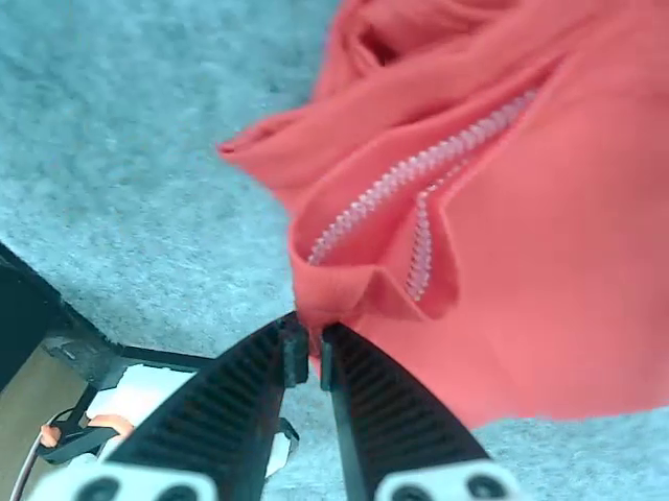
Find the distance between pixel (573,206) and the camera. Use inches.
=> Depth: 5.9 inches.
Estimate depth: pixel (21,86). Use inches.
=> 6.0 inches.
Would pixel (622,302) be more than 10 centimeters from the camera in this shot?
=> Yes
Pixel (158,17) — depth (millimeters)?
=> The camera is 133 millimeters from pixel (158,17).
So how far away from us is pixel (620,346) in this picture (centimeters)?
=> 18.5 centimeters, roughly.
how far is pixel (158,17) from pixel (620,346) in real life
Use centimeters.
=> Just about 19.7 centimeters.
